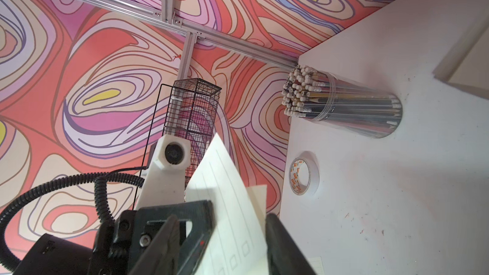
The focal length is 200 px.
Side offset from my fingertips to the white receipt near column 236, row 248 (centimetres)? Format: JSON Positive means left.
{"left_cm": -0.6}
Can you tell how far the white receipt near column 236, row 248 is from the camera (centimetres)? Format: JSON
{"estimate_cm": 10.1}
